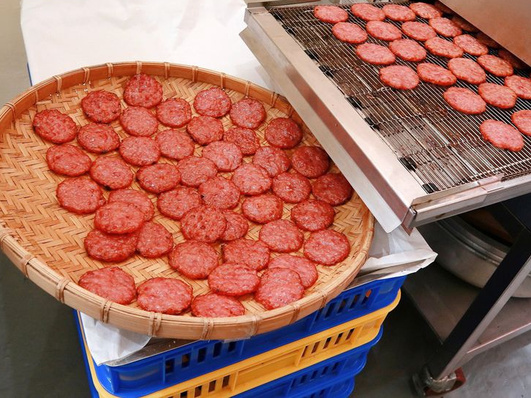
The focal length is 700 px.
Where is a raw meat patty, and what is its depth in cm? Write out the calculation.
Location: (110, 284)
Opposite edges: (80, 276), (137, 292)
Span in pixels = sqrt((137 - 80)^2 + (292 - 276)^2) = 59 px
True span ≈ 8.5 cm
Depth = focal length * true span / span in pixels = 700 * 8.5 / 59 = 100.8 cm
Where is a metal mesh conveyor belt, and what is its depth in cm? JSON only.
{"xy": [430, 118], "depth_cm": 115.4}
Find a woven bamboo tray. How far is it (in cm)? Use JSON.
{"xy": [63, 230], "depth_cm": 111.8}
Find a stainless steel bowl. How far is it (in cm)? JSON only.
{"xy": [491, 252], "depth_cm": 150.5}
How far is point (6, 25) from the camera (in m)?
1.641
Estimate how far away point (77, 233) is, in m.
1.128
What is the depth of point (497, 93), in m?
1.235
